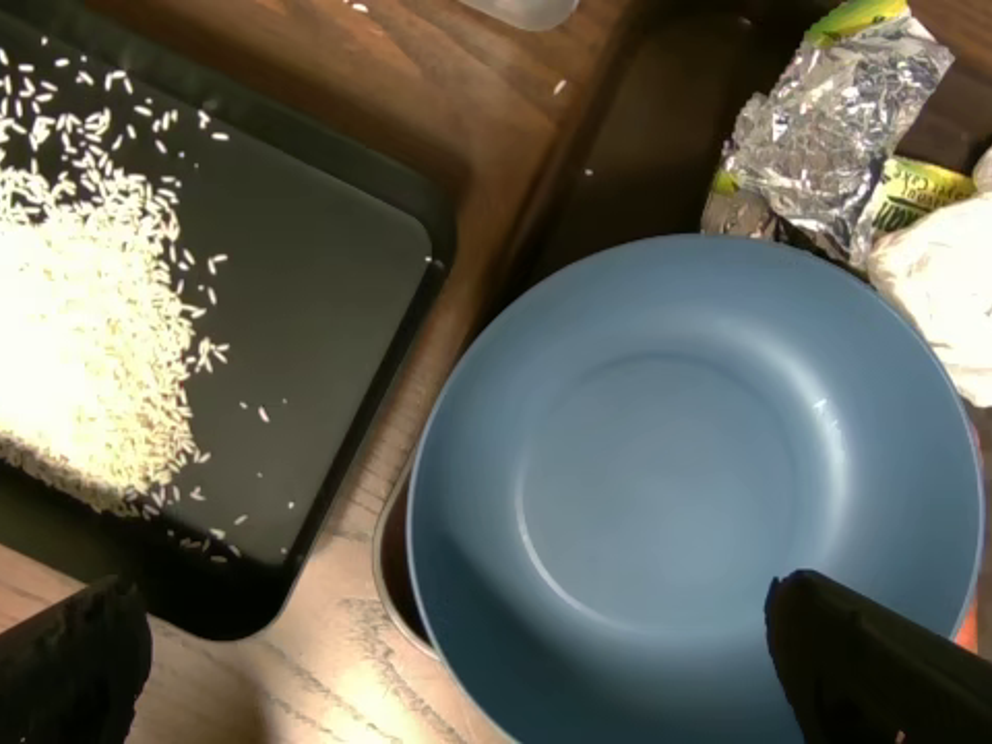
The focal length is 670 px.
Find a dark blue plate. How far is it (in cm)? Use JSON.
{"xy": [693, 441], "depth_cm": 27.7}
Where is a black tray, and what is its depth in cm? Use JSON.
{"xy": [327, 220], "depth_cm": 27.1}
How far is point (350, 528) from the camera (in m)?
0.284
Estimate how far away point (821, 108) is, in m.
0.231
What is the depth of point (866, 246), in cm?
25.1
